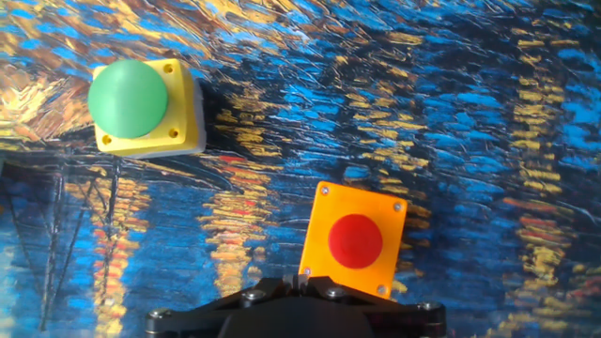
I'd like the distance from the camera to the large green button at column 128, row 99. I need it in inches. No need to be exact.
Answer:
12
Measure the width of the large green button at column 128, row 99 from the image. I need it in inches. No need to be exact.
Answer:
2
